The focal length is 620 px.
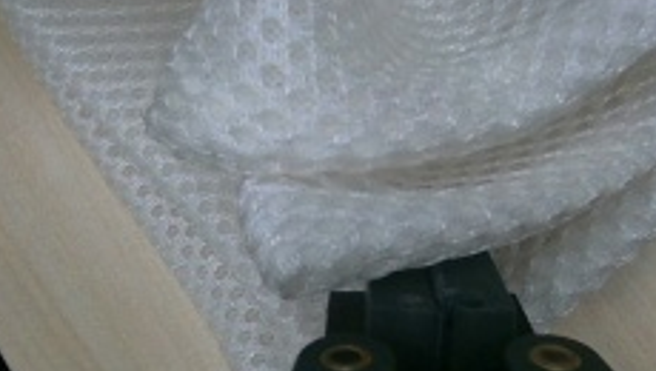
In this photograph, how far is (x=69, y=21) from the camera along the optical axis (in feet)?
0.415

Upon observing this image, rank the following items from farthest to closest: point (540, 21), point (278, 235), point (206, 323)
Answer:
point (206, 323), point (540, 21), point (278, 235)

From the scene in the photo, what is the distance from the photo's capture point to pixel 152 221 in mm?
117

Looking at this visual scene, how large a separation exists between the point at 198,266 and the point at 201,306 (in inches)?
0.40

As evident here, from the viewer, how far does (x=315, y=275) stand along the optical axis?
7.2 centimetres

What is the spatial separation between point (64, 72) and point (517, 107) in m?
0.089

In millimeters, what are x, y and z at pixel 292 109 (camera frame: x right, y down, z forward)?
(-4, -8, 71)

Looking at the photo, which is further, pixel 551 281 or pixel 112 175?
pixel 112 175

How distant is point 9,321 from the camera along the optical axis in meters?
0.125

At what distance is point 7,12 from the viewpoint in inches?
5.17

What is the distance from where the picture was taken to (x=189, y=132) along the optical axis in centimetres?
7.1

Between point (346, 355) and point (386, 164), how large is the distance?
0.023 meters

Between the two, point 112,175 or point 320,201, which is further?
point 112,175

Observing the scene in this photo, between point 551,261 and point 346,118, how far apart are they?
0.141ft

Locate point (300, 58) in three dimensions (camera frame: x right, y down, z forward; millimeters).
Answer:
(-3, -14, 71)

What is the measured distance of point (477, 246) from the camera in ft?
0.257

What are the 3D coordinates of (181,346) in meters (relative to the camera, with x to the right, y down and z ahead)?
(-0.028, 0.031, 0.118)

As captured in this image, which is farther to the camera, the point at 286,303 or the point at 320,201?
the point at 286,303

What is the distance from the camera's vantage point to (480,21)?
0.096 m

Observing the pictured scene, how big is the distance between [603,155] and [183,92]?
56mm

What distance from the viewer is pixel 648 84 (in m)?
0.091

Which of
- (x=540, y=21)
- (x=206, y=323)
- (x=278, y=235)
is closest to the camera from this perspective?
(x=278, y=235)
